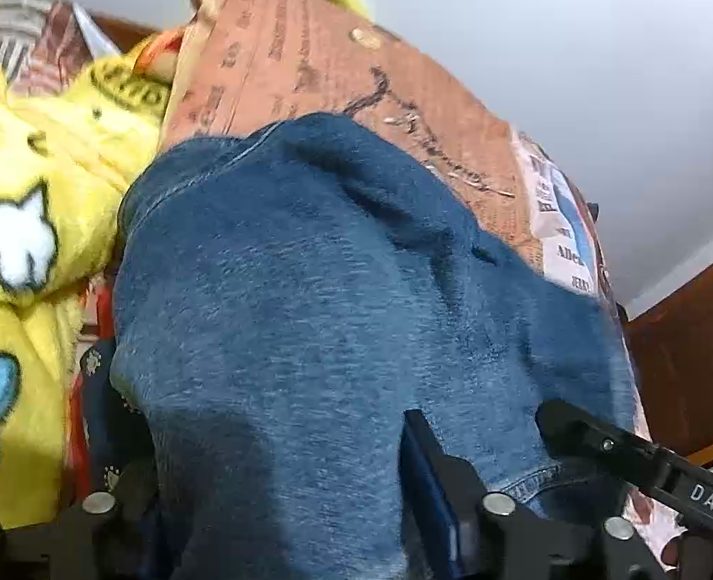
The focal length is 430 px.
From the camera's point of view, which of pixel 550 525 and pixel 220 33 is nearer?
pixel 550 525

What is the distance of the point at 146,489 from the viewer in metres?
0.075

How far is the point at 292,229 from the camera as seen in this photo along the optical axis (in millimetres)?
121

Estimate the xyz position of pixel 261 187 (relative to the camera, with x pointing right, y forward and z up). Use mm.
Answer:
(-30, 136, 34)

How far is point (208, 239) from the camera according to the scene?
0.116 m

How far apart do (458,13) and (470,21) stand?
43 mm

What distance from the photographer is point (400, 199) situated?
0.150 metres

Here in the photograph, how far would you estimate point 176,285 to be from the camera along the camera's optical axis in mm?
105

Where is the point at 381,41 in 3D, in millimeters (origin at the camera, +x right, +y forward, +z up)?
(34, 398, 261)

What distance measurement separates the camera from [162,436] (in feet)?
0.272

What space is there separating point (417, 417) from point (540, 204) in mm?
481

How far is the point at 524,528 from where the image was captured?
65mm

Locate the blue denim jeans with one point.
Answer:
(319, 310)

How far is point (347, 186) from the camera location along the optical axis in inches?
5.74

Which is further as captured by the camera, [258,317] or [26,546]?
[258,317]

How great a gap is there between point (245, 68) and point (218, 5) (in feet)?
0.268

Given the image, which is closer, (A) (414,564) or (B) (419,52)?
(A) (414,564)

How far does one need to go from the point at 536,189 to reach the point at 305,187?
47.2 cm
